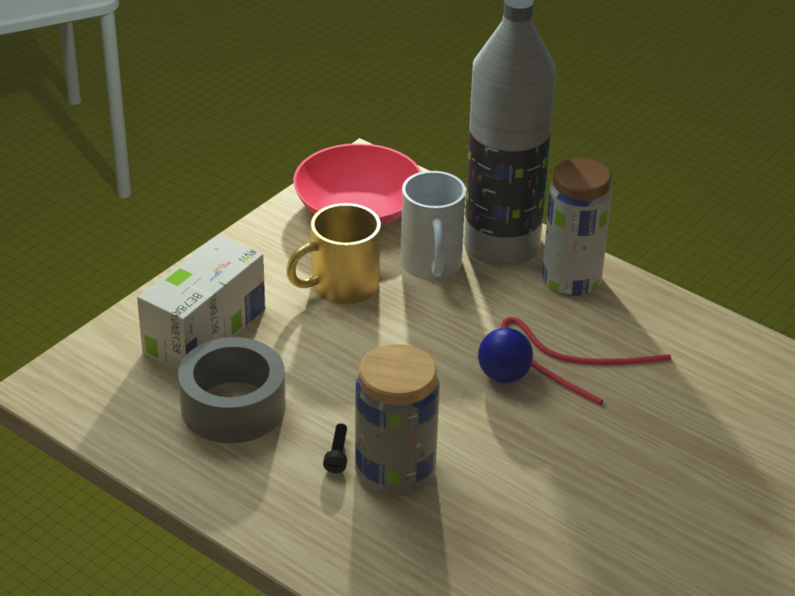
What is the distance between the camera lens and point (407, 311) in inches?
75.06

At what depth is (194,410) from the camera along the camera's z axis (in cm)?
173.2

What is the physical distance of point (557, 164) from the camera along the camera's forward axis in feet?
12.334

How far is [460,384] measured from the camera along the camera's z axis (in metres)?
1.816

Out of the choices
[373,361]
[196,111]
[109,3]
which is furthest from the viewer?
[196,111]

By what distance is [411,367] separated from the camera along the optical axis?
163.4cm

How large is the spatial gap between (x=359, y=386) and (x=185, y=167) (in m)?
2.158

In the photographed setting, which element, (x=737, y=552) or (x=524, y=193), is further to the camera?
(x=524, y=193)

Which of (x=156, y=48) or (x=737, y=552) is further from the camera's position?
(x=156, y=48)

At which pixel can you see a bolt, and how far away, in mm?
(337, 455), 1700 mm

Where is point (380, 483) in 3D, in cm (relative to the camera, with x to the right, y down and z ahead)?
(-1.6, 17.7, 167.6)

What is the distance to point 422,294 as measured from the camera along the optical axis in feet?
6.331

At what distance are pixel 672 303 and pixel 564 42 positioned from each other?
2309 millimetres

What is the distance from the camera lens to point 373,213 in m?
1.907

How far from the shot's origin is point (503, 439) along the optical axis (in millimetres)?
1754

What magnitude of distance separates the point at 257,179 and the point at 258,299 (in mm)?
1833

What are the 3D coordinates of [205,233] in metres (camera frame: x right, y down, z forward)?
(-0.386, -0.129, 3.544)

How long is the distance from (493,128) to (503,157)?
0.118 ft
